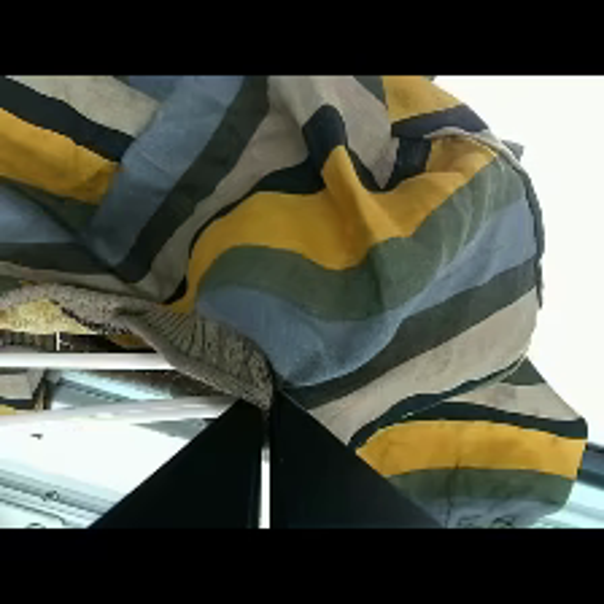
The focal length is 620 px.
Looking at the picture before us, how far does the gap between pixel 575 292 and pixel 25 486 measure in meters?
0.379

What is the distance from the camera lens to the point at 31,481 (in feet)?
1.461

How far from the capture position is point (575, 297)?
12.36 inches

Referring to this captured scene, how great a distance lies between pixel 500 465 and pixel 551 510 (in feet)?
0.131

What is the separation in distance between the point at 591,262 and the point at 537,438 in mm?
108

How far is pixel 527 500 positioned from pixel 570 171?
191 millimetres

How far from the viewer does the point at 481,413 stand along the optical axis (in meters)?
0.356

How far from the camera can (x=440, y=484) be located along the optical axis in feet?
1.220

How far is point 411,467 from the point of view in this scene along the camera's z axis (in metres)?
0.376

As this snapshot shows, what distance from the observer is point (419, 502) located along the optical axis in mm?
374

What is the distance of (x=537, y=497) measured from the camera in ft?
1.196

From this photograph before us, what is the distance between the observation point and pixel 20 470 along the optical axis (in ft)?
1.449

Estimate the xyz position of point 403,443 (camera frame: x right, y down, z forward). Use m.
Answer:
(0.085, 0.066, 0.373)

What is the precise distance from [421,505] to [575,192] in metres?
0.195

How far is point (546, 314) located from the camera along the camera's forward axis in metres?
0.321

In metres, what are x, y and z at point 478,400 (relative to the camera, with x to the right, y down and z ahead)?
(0.123, 0.038, 0.351)

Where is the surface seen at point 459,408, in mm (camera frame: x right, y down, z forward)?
(114, 43, 357)

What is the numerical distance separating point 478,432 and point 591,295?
10.0 cm
